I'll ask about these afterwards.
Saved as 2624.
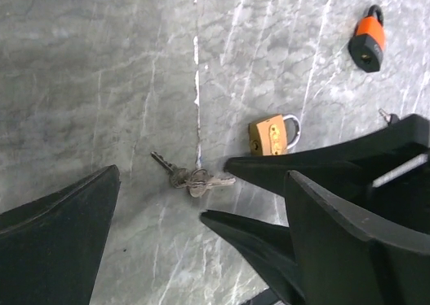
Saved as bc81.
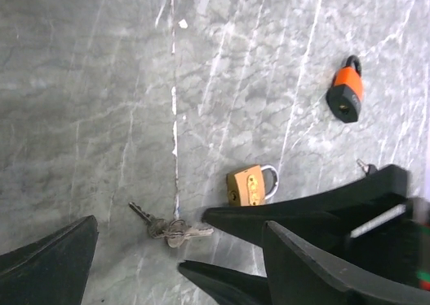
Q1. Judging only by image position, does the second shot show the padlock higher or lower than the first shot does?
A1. lower

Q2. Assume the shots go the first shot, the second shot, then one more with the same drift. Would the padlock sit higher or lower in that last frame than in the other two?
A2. lower

